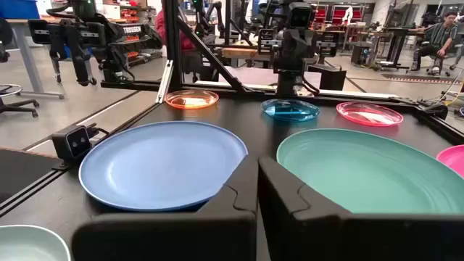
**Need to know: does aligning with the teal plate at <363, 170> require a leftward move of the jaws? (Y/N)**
N

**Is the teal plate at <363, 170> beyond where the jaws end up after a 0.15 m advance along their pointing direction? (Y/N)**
Y

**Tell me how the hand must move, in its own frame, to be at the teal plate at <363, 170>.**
right: 0.212 m; down: 0.147 m; forward: 0.254 m

